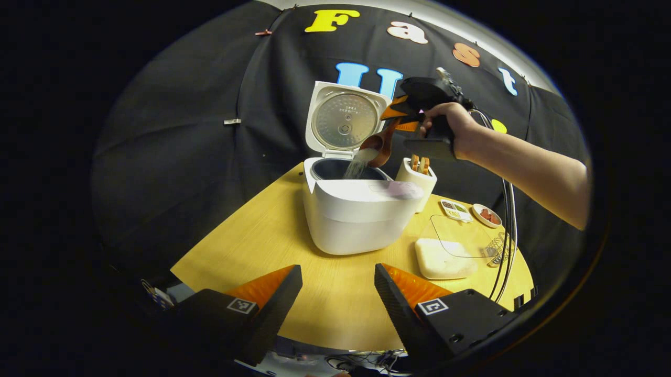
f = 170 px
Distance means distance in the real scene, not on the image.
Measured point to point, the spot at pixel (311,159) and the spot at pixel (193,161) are 57 cm apart.
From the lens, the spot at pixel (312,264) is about 33 cm away.
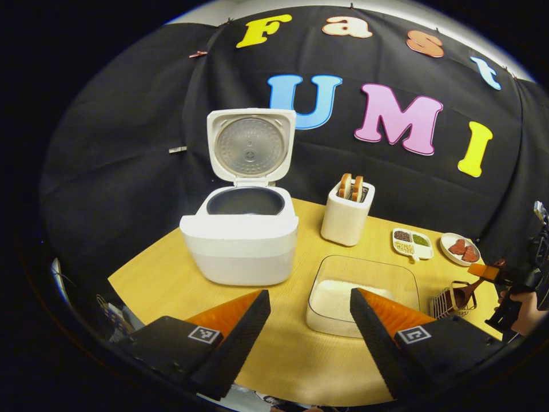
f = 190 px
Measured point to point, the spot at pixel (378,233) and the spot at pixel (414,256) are 17 cm apart.
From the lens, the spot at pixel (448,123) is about 39 cm away.
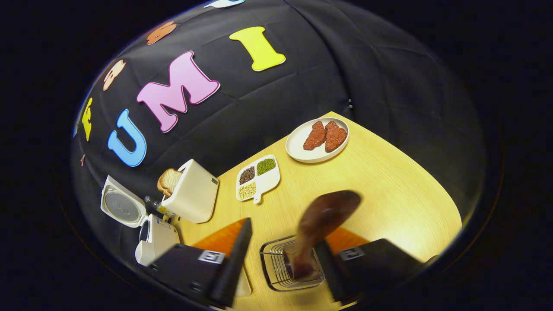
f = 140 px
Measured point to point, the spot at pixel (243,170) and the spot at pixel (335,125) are 36 cm apart.
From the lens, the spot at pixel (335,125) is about 39 cm away.
